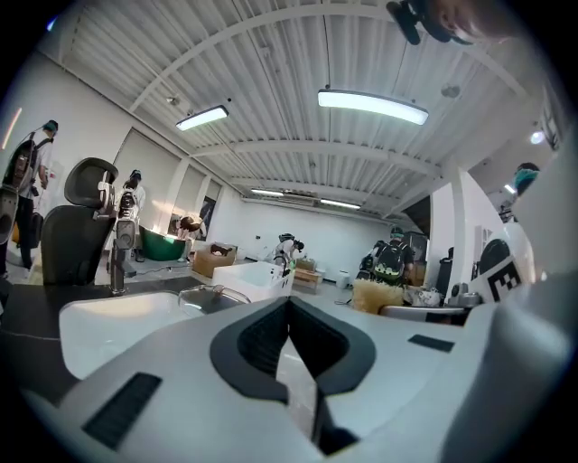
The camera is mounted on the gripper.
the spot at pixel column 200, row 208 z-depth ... 388.8 cm
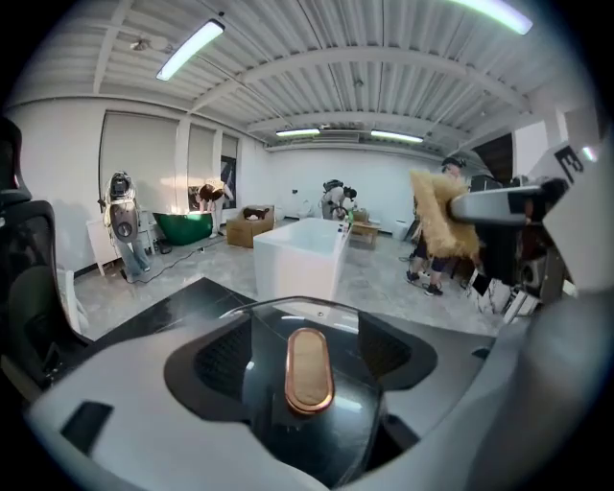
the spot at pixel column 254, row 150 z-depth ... 407.8 cm
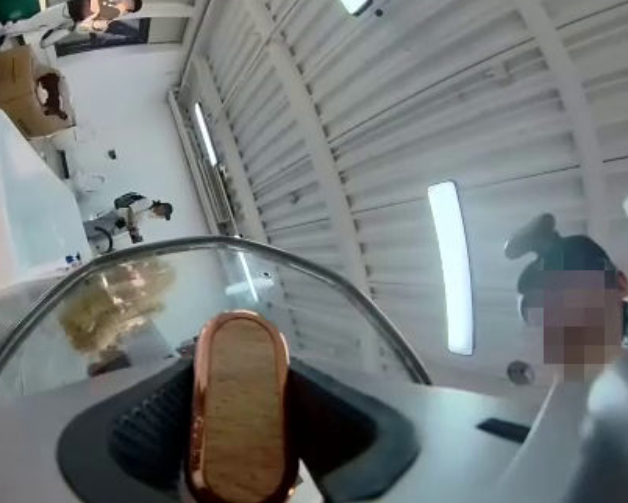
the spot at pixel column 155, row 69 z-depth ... 292.0 cm
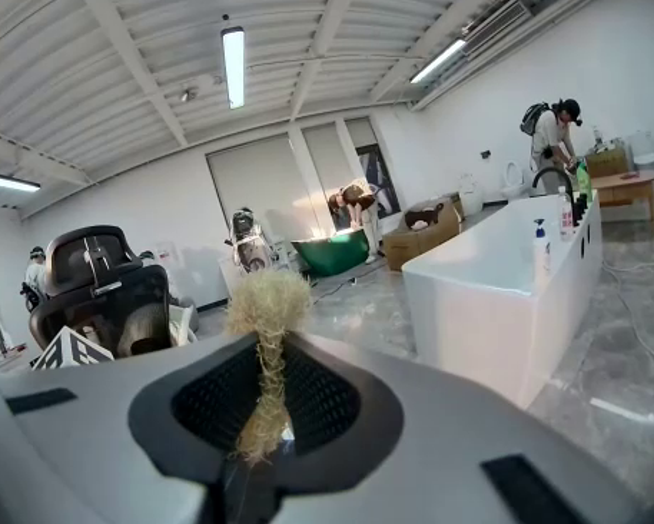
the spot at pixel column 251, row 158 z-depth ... 327.5 cm
